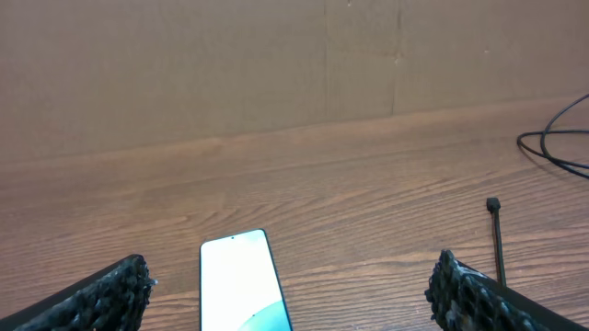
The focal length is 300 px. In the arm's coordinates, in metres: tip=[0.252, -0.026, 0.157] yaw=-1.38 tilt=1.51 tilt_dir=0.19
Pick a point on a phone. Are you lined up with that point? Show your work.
Phone: pixel (242, 298)
Spot straight below the gripper: below the picture
Error right in the picture ≈ -0.056 m
Error up in the picture ≈ 0.110 m
Picture right, in the arm's axes = (cos(yaw), sin(yaw)) = (cos(-1.38), sin(-1.38)) = (0.190, -0.982)
Picture up, in the arm's axes = (-sin(yaw), cos(yaw)) = (0.982, 0.190)
Move = error right × picture right + error up × picture up = -0.056 × (0.190, -0.982) + 0.110 × (0.982, 0.190) = (0.097, 0.076) m
Goal = tip + move = (0.252, -0.026) + (0.097, 0.076) = (0.349, 0.050) m
Distance to move = √(0.097² + 0.076²) = 0.123 m
Lined up (within 0.02 m)? 0.123 ≥ 0.02, so no
